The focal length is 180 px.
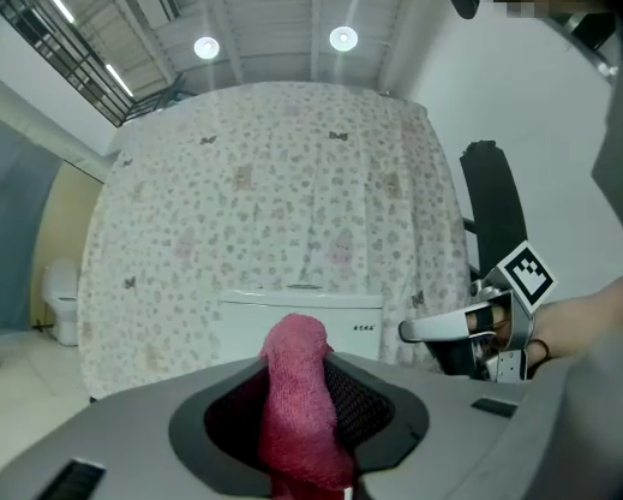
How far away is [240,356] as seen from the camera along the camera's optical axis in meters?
0.333

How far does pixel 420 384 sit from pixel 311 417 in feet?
0.164

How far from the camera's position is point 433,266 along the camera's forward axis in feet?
2.155

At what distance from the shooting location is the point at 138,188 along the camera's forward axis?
2.250ft

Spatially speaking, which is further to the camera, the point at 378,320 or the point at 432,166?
the point at 432,166

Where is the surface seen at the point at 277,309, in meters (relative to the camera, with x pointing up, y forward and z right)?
(-0.122, 0.354, -0.068)

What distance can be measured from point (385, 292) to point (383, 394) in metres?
0.607

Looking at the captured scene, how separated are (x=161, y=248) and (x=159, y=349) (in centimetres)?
42.2

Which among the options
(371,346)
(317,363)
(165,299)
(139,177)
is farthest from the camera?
(139,177)

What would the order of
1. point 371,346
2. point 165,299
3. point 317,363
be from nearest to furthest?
point 317,363 < point 371,346 < point 165,299

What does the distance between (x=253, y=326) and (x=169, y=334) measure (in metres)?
0.506

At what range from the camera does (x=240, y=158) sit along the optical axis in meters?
0.695

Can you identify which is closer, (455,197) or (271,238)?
(271,238)

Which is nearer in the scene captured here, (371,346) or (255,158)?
(371,346)

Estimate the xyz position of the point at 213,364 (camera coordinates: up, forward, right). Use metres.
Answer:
(-0.412, 0.525, -0.350)

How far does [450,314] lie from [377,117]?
3.276ft

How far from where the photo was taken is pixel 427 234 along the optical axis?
0.683m

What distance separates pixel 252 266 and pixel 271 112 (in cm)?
74.5

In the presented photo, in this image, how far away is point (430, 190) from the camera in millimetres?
727

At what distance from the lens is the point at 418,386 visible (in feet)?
0.186

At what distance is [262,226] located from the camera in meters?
0.635

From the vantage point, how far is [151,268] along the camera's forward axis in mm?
600

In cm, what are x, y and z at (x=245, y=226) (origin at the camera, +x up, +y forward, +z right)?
(8.7, 63.2, -24.0)
